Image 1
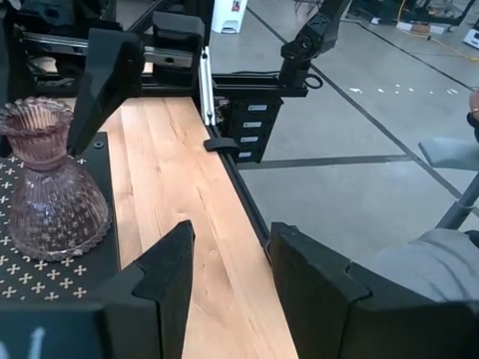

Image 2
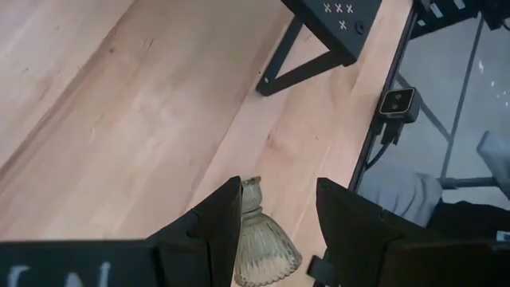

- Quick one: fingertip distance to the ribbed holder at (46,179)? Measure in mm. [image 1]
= 135
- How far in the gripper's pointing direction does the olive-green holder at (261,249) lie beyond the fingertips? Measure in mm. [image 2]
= 101
